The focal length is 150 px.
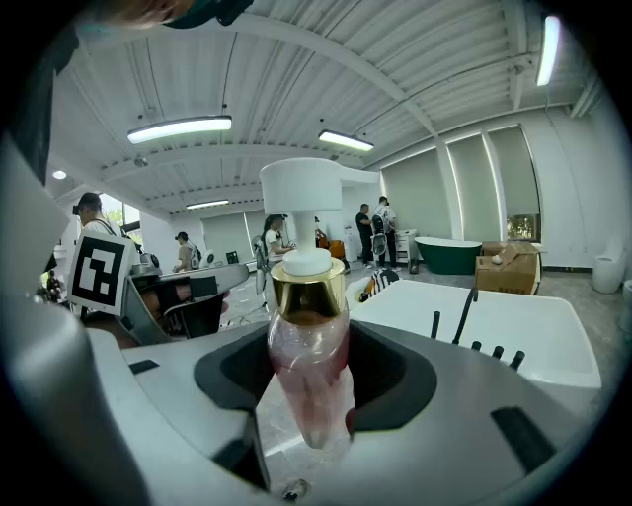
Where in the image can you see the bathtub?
(513, 342)

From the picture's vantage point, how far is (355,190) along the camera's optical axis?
4142mm

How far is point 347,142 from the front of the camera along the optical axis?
6.640 feet

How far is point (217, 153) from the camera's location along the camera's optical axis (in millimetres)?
1758

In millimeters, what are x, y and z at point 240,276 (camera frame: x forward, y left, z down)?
(161, 89, 31)

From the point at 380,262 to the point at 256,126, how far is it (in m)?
3.43

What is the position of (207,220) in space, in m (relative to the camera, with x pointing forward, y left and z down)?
(4.217, 3.578, -0.953)

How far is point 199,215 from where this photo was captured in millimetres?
4096

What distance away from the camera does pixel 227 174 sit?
2747 mm

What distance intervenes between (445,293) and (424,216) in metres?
2.56

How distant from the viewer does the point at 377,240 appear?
2.80 meters

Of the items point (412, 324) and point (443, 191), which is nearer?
point (412, 324)

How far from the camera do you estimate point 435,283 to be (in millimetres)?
1969

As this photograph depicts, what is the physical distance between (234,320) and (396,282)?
240.0cm

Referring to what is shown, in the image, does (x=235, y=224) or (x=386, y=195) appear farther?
(x=235, y=224)

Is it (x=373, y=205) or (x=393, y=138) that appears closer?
(x=393, y=138)

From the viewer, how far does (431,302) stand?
3.130ft

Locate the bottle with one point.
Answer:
(307, 346)

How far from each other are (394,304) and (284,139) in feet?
9.02
